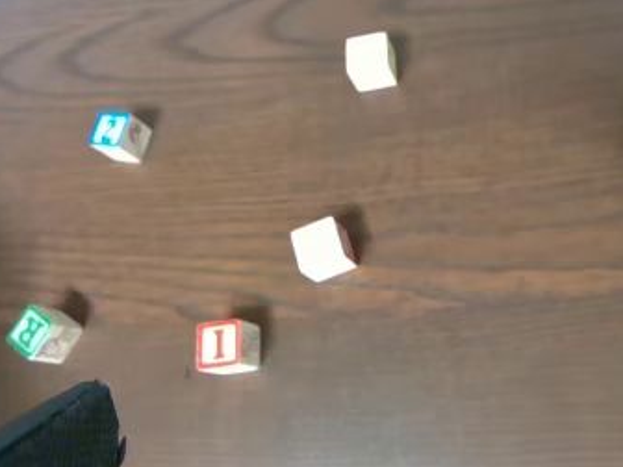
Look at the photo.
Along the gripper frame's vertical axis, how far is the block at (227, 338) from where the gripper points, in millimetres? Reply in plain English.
The TCP, moving up or down in the gripper's own frame to center on the block at (227, 338), needs to go 164 millimetres down.
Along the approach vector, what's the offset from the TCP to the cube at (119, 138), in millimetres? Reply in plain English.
The forward distance from the fingertips along the gripper's axis to the cube at (119, 138) is 371 millimetres.
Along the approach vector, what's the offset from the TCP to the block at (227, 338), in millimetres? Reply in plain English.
The forward distance from the fingertips along the gripper's axis to the block at (227, 338) is 241 millimetres.
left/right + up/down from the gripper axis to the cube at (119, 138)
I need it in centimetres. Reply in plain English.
In the end effector's frame, pointing the fingers straight at the cube at (119, 138) calls for a shift of 22.0 centimetres to the left and 7.3 centimetres down.
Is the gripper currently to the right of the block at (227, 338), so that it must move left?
Yes.
